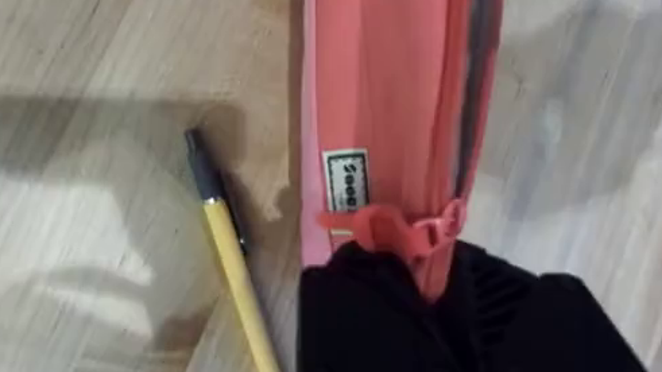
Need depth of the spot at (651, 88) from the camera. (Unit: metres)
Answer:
That's 0.367 metres.
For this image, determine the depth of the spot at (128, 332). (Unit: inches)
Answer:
Somewhere near 8.2 inches.
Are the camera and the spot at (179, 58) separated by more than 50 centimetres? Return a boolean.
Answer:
False
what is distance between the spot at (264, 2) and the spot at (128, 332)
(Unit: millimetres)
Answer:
That's roughly 167 millimetres.
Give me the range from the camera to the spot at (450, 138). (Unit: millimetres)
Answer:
The spot at (450, 138) sits about 173 millimetres away.
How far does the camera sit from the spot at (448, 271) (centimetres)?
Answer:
Roughly 17.0 centimetres.
